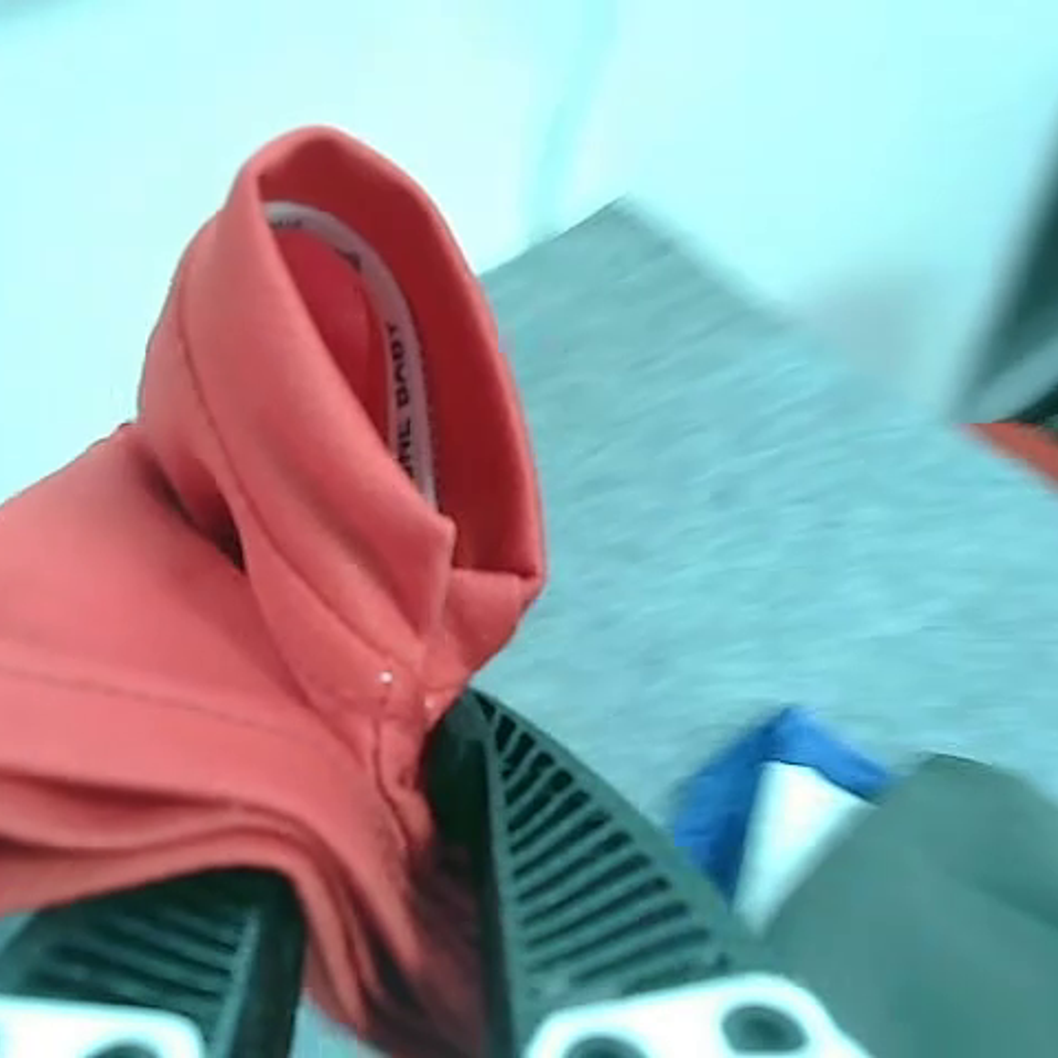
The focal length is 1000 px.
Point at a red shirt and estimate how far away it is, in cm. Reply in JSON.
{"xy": [214, 640], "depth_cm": 9.8}
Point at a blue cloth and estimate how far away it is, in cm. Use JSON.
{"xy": [796, 741], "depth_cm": 37.0}
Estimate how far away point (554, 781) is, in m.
0.107
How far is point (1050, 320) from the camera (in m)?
1.140
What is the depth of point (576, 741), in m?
0.389
